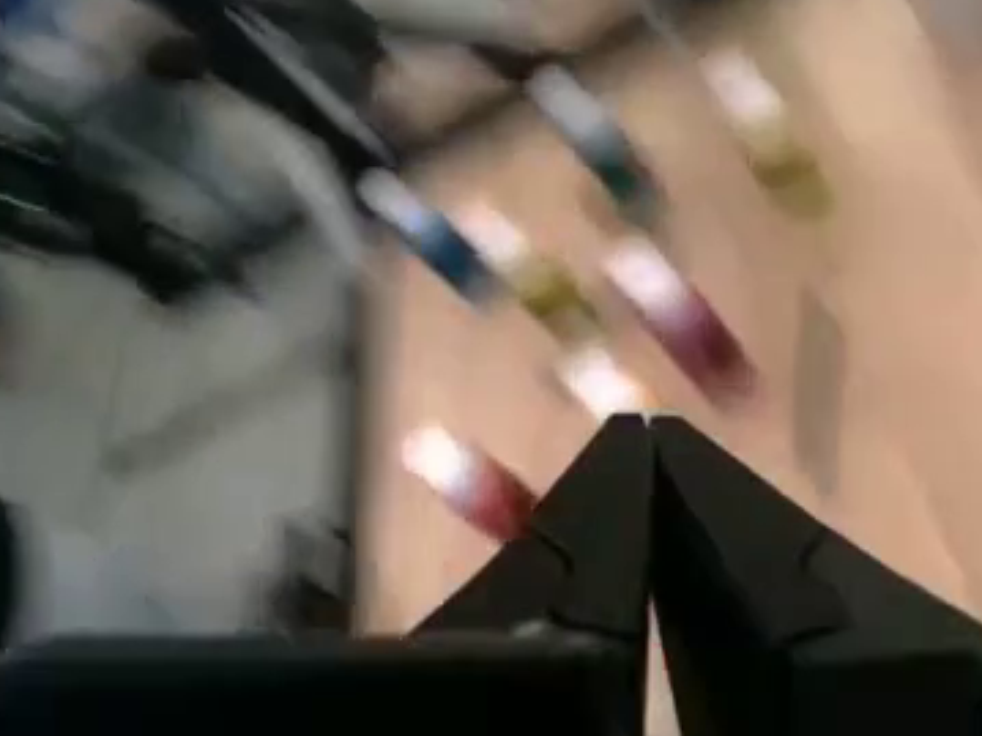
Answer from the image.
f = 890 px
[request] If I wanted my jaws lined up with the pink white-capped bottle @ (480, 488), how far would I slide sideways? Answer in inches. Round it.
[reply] 2 inches to the left
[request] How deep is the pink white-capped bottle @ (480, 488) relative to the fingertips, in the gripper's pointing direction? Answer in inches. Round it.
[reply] roughly 11 inches
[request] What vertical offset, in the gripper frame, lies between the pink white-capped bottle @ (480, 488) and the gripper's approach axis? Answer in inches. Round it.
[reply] 7 inches down
